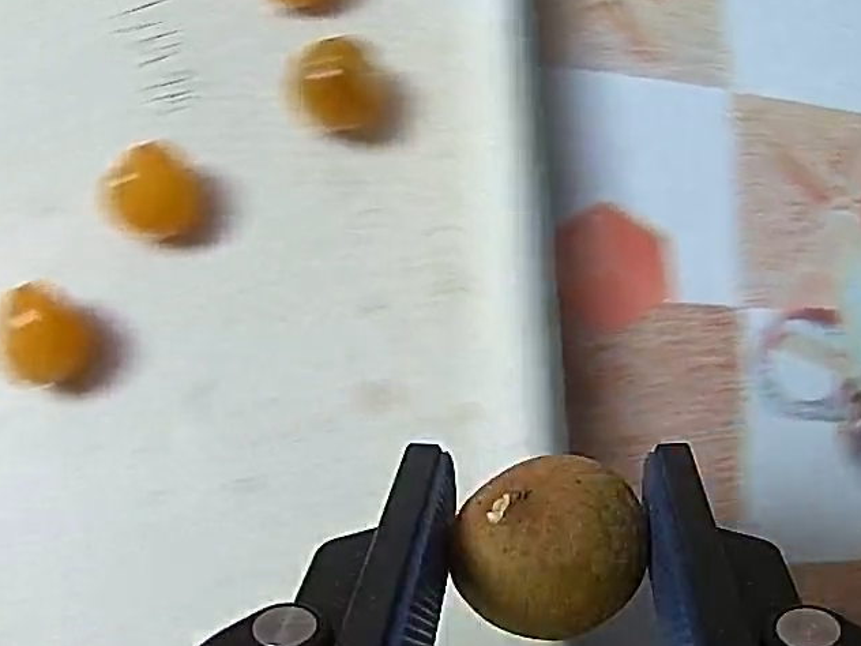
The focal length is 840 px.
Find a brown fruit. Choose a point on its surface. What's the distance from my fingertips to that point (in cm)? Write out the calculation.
Where the fingertips would meet: at (547, 471), depth ≈ 13.1 cm
Brown fruit: at (552, 543), depth ≈ 10.3 cm
Ahead = object depth - fingertip depth = 10.3 - 13.1 = -2.8 cm
Right of the fingertips ≈ 0.1 cm
Down from the fingertips ≈ 0.2 cm
Straight-line distance = √(ahead² + right² + down²) = √((-2.8)² + 0.1² + 0.2²) = 2.8 cm
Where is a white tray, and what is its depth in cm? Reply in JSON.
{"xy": [14, 0], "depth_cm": 20.2}
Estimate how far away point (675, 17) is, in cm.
24.0
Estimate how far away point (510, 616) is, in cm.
10.2
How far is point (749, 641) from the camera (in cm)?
7.6
